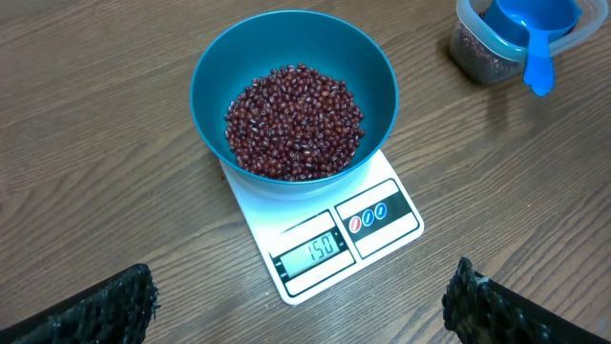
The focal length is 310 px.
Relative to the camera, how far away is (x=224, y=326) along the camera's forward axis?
272 millimetres

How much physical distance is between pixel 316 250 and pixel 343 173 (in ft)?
0.306

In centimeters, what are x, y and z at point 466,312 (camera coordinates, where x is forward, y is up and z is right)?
(8.9, -4.0, 4.6)

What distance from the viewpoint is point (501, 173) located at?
34.1 centimetres

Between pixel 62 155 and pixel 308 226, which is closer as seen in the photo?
pixel 308 226

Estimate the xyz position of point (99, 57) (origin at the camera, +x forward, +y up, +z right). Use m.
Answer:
(0.380, 0.142, -0.257)

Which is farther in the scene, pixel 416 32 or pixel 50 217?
pixel 416 32

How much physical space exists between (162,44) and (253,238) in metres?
0.277

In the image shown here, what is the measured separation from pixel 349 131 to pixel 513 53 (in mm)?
194

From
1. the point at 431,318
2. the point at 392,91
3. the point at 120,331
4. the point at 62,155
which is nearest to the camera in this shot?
the point at 120,331

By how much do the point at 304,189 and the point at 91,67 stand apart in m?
0.320

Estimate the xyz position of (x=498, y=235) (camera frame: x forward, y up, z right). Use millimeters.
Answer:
(314, -64, 196)

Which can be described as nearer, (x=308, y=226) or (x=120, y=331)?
(x=120, y=331)

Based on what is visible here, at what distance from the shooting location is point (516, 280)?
0.299m

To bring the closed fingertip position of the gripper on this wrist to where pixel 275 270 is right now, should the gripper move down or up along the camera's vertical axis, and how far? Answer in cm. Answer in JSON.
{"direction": "down", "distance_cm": 5.4}

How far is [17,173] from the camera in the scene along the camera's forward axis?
31.9 centimetres

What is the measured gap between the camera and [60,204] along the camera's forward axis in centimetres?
30.7

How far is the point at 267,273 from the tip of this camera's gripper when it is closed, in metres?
0.208

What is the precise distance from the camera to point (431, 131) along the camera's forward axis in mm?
358

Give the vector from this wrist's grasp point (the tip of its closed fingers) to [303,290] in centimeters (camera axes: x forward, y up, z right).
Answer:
(17.8, -7.0, -0.2)

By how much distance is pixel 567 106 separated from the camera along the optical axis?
14.95 inches

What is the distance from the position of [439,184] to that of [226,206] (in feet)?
0.740

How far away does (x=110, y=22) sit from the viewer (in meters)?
0.403

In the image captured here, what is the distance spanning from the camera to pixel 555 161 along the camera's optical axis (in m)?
0.350

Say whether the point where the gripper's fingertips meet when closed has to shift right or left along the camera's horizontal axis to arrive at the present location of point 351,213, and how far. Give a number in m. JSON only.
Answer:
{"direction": "right", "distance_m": 0.044}

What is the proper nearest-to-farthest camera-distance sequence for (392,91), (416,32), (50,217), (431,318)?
1. (392,91)
2. (431,318)
3. (50,217)
4. (416,32)

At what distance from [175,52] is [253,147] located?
0.675 feet
